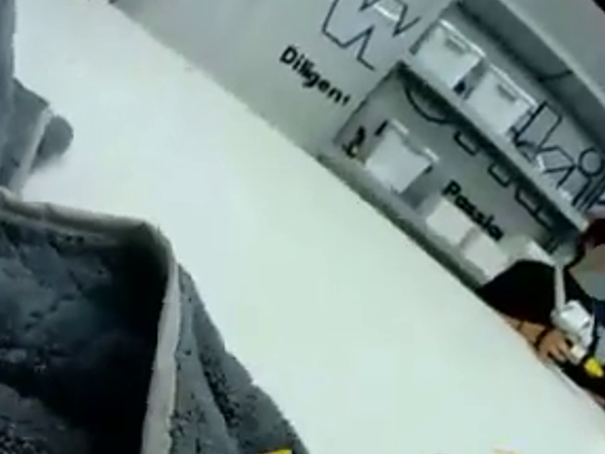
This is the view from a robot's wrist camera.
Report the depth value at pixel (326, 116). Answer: 264.8 cm.
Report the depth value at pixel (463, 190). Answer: 262.7 cm.
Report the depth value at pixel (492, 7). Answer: 194.3 cm.
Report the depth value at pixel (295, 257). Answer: 42.0 cm.
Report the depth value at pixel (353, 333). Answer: 36.1 cm.
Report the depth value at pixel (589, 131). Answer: 235.5 cm.
